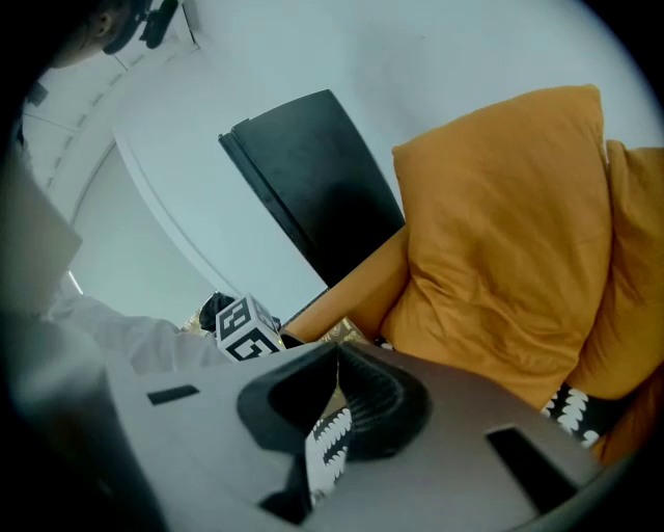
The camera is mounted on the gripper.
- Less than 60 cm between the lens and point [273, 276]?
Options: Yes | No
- No
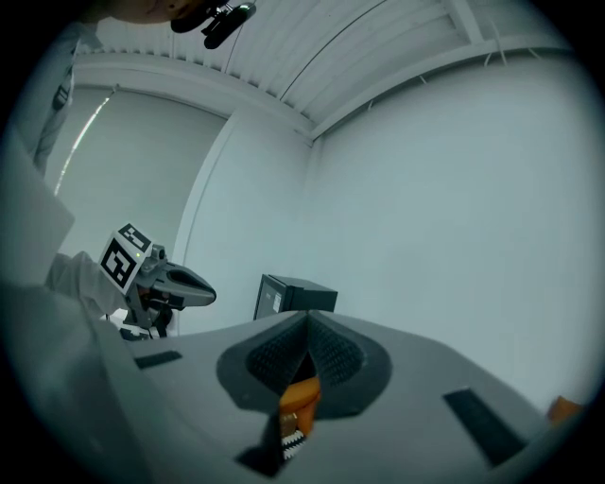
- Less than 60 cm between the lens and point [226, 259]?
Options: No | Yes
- No
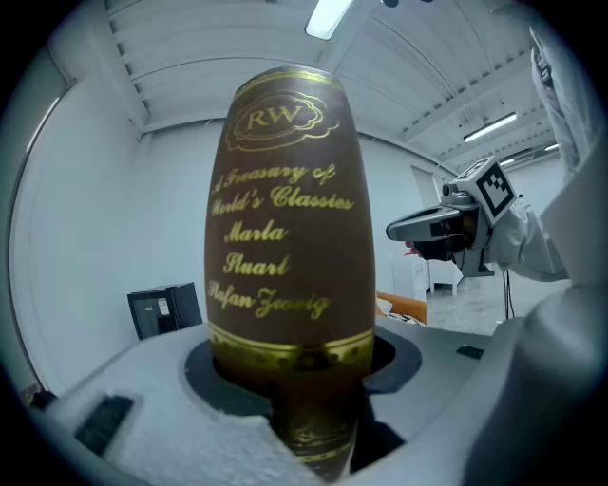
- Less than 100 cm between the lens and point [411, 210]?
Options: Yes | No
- No
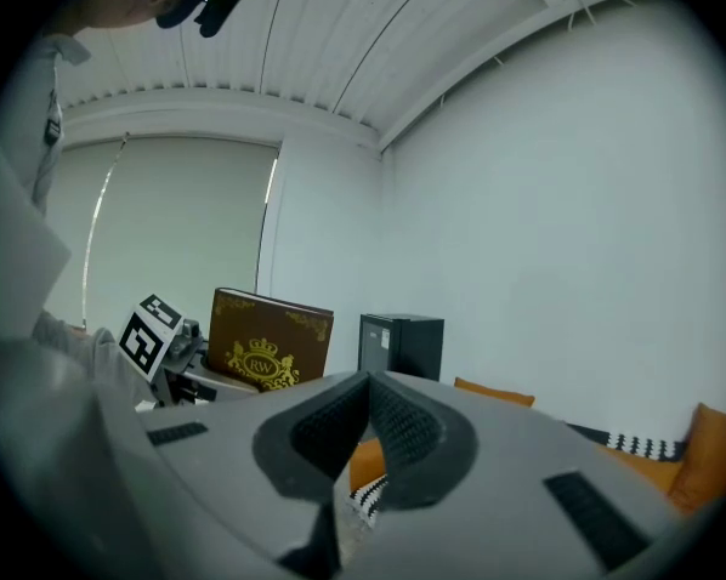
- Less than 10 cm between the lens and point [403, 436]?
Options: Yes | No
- Yes
